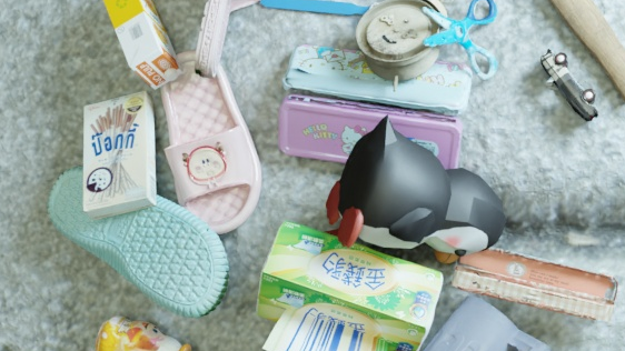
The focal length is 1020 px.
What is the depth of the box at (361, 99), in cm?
117.0
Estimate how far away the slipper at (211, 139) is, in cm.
120.1
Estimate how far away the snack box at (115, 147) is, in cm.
120.1
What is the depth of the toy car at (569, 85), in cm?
114.0
